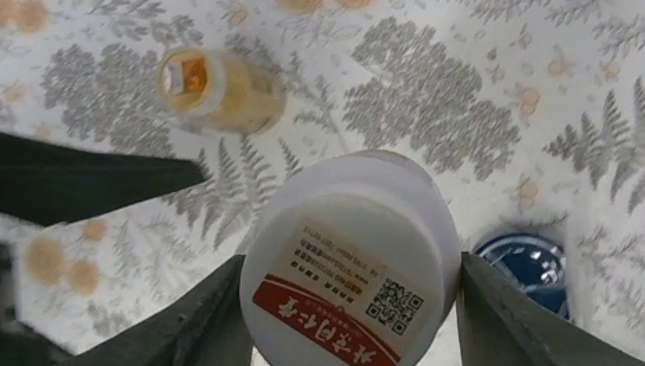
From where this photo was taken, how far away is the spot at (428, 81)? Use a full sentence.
The depth at the spot at (428, 81) is 40.3 cm.
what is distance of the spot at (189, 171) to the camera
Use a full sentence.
The spot at (189, 171) has a depth from the camera of 24.6 cm.
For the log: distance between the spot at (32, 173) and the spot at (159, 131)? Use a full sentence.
A straight line from the spot at (32, 173) to the spot at (159, 131) would be 26.3 cm long.
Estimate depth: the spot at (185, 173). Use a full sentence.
From the viewpoint of this photo, the spot at (185, 173) is 24.5 cm away.
